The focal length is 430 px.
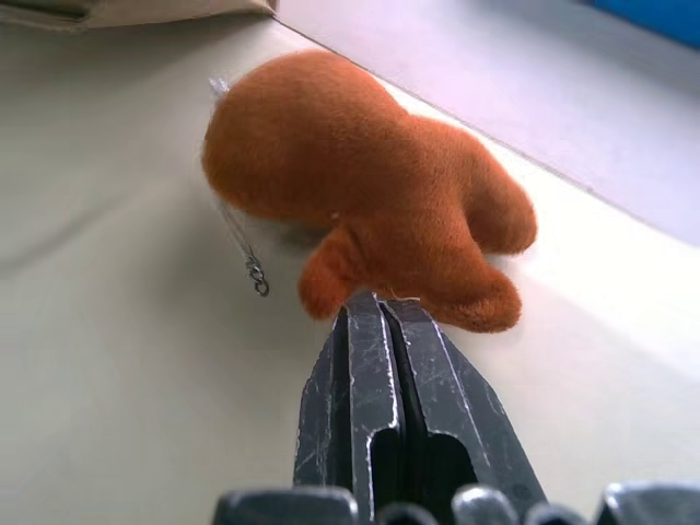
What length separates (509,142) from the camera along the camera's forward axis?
0.621 ft

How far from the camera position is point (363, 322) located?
8.0cm

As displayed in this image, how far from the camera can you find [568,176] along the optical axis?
18.2 cm

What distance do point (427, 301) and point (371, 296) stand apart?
1.19 inches

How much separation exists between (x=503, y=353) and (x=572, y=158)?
0.332 ft

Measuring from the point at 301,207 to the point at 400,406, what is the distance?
7.7 cm

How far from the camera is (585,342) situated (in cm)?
14.6

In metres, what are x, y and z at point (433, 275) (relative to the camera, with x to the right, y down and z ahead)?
(0.025, 0.004, 0.121)

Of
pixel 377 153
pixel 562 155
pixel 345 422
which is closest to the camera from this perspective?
pixel 345 422

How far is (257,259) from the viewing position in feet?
0.48

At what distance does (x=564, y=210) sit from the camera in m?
0.17

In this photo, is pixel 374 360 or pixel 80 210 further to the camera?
pixel 80 210

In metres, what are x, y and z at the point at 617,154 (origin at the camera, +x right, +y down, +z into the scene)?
(0.123, -0.049, 0.193)

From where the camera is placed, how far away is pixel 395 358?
0.07 meters

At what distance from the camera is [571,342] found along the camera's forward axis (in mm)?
146

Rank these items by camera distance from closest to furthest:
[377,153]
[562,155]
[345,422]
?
[345,422] → [377,153] → [562,155]

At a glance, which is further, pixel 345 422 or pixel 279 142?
pixel 279 142

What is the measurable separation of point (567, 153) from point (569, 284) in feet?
0.22

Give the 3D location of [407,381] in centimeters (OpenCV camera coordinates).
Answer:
(1.0, 1.9, 6.7)

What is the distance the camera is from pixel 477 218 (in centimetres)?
13.6

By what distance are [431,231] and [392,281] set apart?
0.02m

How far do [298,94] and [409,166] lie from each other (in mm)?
37
